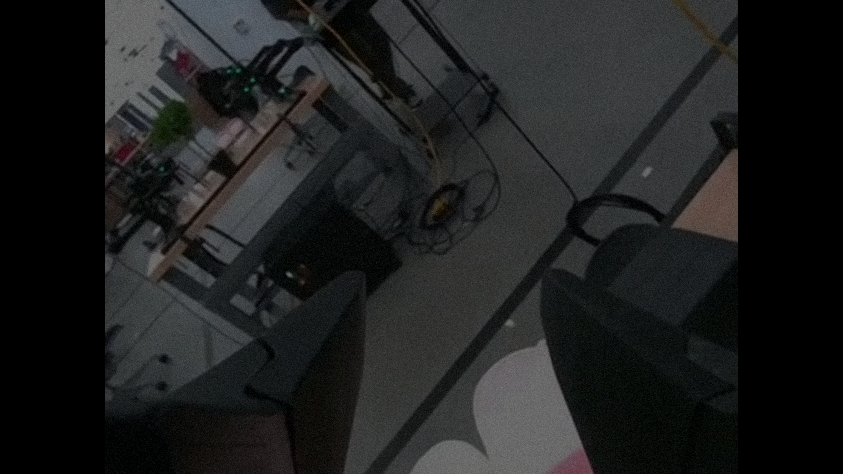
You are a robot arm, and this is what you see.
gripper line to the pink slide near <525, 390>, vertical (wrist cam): down: 7 inches
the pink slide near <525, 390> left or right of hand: right
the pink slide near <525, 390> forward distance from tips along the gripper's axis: 7 inches
